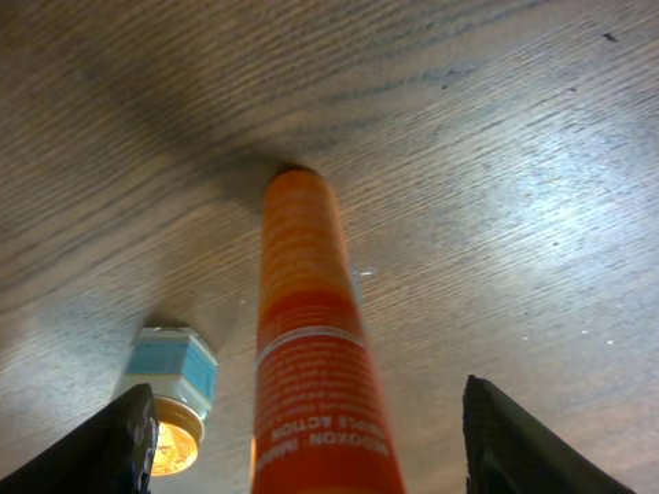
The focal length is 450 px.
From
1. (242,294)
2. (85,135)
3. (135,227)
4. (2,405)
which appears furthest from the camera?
(2,405)

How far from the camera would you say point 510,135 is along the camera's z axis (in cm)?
16.9

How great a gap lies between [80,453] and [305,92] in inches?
4.96

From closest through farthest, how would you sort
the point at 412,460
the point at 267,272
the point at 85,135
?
the point at 267,272
the point at 85,135
the point at 412,460

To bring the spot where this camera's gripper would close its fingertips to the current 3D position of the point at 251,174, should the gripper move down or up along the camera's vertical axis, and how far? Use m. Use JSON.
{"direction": "up", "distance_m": 0.062}

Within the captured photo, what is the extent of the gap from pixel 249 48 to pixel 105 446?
12.3 cm

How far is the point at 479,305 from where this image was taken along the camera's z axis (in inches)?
8.40

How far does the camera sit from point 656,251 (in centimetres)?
20.7

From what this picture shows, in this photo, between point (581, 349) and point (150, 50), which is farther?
point (581, 349)

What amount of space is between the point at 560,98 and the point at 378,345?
13.0cm

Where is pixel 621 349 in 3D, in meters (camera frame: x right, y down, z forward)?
(0.149, 0.052, 0.240)

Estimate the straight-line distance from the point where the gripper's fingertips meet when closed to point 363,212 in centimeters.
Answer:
10.1

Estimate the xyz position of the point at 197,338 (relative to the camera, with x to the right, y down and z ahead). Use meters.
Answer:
(-0.061, 0.042, 0.201)

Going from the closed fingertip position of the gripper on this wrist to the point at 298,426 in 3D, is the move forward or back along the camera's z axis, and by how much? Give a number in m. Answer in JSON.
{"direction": "back", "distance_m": 0.020}

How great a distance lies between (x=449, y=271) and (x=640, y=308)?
101 mm

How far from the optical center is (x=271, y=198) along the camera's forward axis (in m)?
0.158

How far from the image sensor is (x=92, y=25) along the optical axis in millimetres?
133

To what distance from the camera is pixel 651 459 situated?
0.986ft

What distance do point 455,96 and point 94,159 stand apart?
13.2 centimetres

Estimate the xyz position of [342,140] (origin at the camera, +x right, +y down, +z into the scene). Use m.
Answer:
(0.004, -0.039, 0.163)

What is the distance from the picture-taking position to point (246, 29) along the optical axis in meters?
0.140

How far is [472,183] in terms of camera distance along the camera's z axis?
0.178 metres

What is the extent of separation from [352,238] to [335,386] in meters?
0.109

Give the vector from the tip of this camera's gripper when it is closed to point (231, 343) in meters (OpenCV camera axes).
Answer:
(-0.039, 0.012, 0.116)

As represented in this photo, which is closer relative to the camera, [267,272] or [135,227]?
[267,272]

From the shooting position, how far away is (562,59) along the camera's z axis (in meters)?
0.157

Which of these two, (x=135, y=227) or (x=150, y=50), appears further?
(x=135, y=227)
